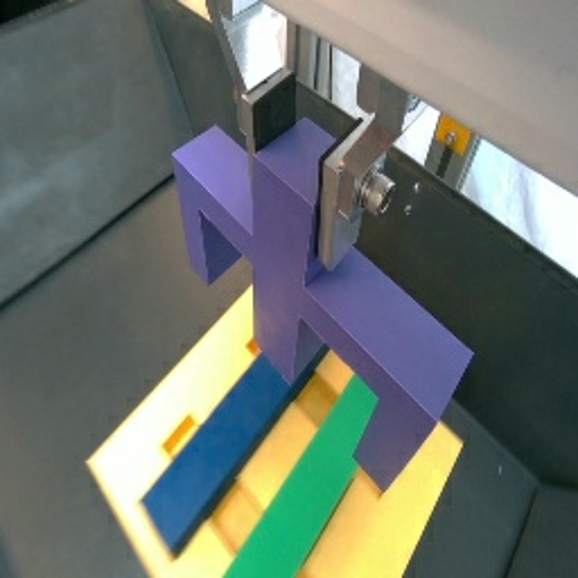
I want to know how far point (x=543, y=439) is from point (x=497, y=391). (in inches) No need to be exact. Roughly 2 inches in a straight line.
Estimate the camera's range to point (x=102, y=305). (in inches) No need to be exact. Roughly 17 inches.
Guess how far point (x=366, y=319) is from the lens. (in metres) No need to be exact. About 0.14 metres.
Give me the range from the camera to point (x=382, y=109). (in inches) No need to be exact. Depth: 4 inches.
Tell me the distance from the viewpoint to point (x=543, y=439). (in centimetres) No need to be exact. 33 centimetres from the camera.
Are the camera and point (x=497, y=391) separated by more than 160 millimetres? Yes.
